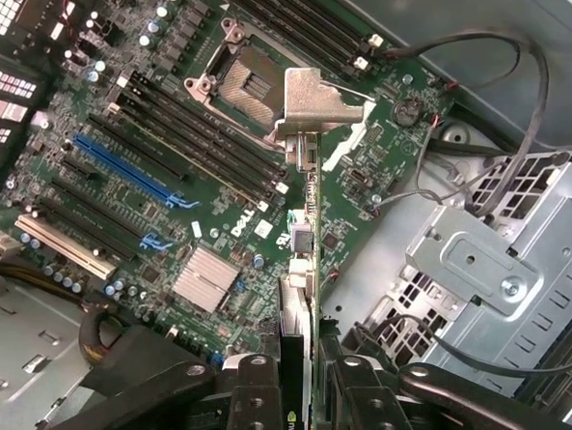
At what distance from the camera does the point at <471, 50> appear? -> 27 centimeters
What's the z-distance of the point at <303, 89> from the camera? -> 12 centimeters
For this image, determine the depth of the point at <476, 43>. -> 26 centimeters
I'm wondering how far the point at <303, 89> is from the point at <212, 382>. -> 9 centimeters
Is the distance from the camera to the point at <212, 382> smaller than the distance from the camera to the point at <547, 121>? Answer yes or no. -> yes
